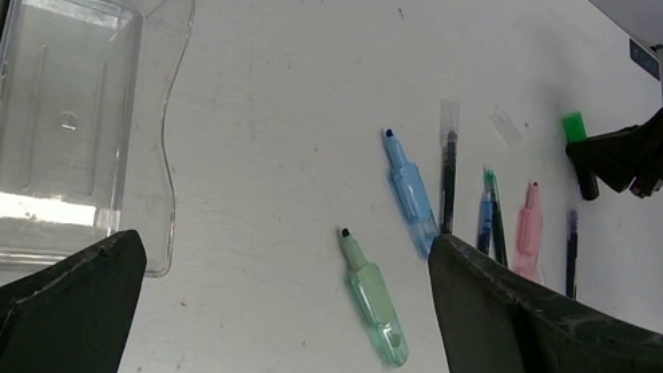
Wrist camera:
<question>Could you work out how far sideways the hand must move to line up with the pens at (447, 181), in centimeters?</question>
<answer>right by 13.2 cm</answer>
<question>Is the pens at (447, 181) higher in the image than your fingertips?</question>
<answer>yes</answer>
